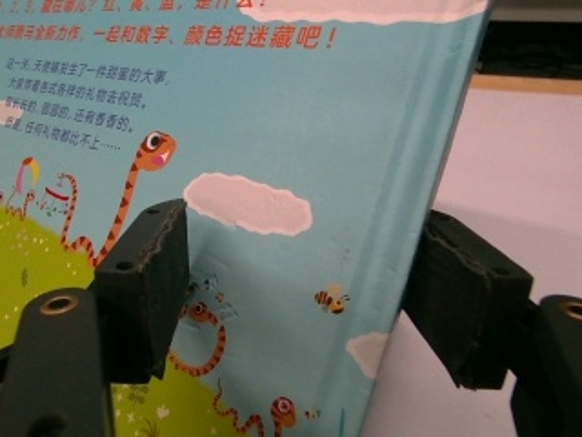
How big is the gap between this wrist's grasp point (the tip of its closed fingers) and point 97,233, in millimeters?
68

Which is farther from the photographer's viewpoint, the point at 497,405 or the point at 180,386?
the point at 497,405

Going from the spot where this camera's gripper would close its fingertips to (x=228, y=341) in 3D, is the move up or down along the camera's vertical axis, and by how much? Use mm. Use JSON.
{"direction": "down", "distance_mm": 23}

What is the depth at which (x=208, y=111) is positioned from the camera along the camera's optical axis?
11.4cm

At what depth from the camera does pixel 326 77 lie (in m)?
0.10

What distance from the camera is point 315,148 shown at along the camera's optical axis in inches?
3.74

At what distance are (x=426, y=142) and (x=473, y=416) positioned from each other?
163 mm

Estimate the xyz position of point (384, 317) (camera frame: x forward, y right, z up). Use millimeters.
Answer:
(84, 19, -21)

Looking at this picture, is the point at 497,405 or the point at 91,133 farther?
the point at 497,405

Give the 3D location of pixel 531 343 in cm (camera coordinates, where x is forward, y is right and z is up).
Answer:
(6.9, 4.0, -2.1)

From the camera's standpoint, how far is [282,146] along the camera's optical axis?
0.323 ft

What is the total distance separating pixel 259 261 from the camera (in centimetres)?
9.6

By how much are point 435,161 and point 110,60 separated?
0.410ft

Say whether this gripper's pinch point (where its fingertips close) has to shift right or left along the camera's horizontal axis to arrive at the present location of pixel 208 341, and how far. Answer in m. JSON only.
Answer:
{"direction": "left", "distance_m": 0.021}

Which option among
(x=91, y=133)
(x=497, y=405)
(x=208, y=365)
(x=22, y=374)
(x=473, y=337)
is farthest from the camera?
(x=497, y=405)

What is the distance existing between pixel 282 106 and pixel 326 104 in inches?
0.45

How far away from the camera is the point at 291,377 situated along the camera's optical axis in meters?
0.09

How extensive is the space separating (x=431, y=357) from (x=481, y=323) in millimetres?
157

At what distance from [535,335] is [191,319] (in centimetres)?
7.4

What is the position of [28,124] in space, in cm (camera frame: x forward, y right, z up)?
(16.0, -11.2, 4.0)

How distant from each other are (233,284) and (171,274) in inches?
0.73

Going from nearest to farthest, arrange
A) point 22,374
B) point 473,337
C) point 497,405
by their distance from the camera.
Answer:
point 22,374, point 473,337, point 497,405

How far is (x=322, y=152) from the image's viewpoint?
0.09 m

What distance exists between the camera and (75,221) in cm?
13.6

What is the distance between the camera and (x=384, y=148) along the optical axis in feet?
0.29

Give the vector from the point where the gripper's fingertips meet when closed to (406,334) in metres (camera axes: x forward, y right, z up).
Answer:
(0.114, 0.064, -0.058)

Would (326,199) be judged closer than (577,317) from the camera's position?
No
